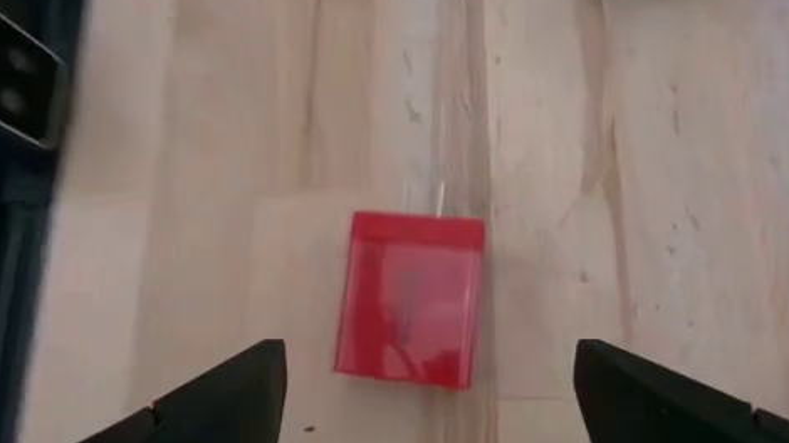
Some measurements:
the red charger measured width: 1.7 inches.
